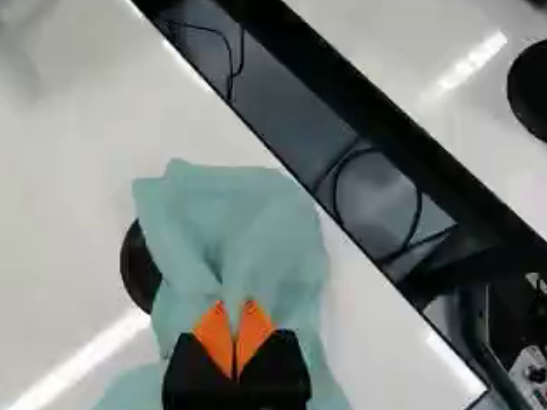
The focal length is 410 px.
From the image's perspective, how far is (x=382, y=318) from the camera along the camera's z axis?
10.67 inches

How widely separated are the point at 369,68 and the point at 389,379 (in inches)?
8.63

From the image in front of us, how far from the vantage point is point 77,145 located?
1.004ft

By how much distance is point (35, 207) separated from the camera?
0.289 meters

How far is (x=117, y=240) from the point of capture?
283mm

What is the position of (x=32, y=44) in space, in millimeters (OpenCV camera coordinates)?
(-197, -131, 333)

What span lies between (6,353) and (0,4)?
28.8 centimetres

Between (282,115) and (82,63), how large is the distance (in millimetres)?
809

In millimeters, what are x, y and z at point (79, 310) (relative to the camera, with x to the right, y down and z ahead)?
(-133, 72, 267)

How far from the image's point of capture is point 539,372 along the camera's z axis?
0.888 metres

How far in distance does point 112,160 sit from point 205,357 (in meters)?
0.215

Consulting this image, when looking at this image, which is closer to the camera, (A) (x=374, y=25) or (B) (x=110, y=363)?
(B) (x=110, y=363)

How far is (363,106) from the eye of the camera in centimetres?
33.7

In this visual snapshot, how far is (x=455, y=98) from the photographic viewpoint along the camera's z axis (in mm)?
319

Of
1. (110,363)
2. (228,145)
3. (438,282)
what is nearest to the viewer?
(110,363)

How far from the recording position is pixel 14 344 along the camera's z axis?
10.13 inches

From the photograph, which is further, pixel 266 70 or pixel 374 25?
pixel 266 70
